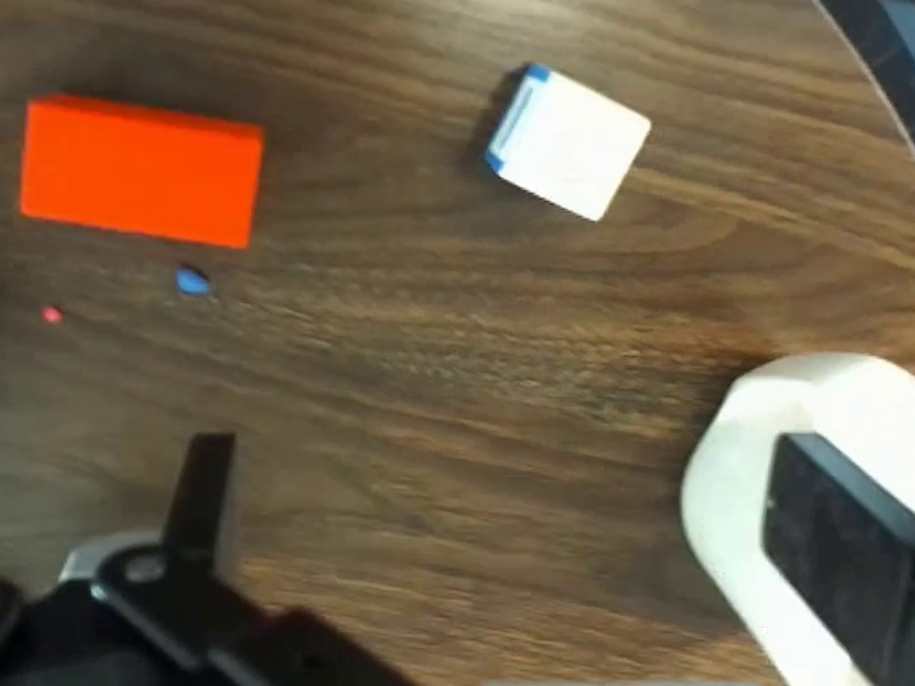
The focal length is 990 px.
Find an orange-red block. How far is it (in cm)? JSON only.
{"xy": [132, 169], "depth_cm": 26.4}
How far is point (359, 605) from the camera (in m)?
0.336
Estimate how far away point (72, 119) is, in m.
0.259
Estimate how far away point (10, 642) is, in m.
0.105
